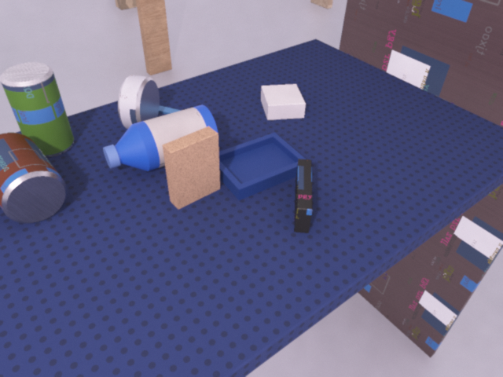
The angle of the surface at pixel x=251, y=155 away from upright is 89°.
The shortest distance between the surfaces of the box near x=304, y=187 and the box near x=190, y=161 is 4.1 inches.
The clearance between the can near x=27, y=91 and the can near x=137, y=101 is 2.9 inches.
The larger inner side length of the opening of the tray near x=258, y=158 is 3.9 inches.
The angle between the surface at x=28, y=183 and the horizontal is 89°.
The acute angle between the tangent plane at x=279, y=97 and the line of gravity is 90°.
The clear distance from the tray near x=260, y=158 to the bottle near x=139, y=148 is 0.5 inches.
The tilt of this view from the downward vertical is 48°.
